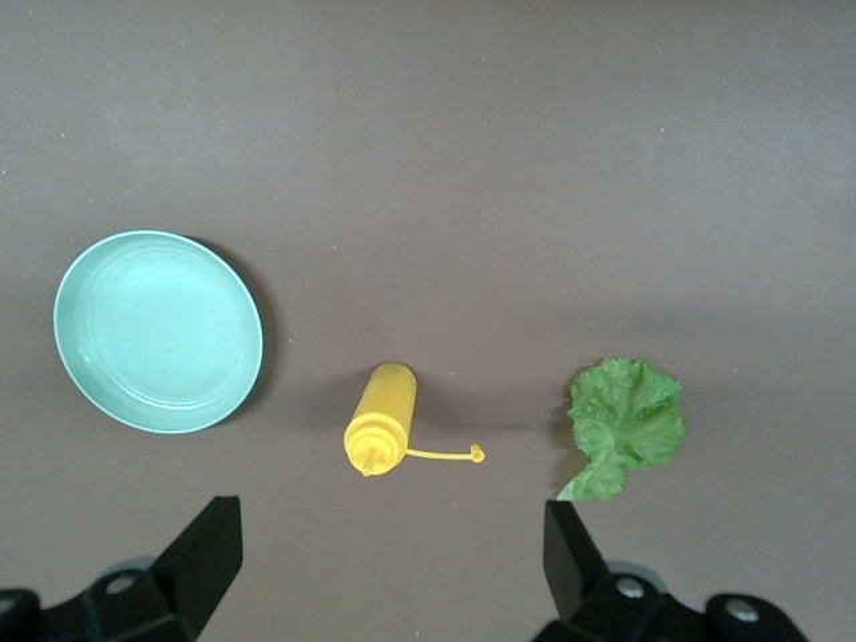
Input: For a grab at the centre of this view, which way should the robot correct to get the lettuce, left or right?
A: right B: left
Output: A
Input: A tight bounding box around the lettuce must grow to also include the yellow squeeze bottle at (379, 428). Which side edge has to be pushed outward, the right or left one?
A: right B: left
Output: B
